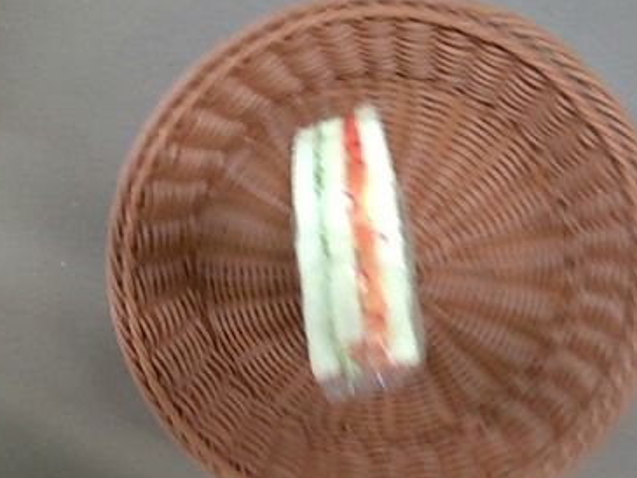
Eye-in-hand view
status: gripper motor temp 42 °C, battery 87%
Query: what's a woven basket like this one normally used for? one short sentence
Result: It's normally used for holding or serving food or other small items.
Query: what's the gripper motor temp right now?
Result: 42 °C
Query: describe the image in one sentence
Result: A wrapped sandwich with layers of white bread and green and red-orange fillings sits in a round brown woven basket on a grey surface.
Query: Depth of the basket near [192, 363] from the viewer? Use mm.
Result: 392 millimetres
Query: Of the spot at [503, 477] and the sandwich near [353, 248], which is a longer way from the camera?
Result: the spot at [503, 477]
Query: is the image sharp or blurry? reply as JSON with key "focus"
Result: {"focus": "blurry"}
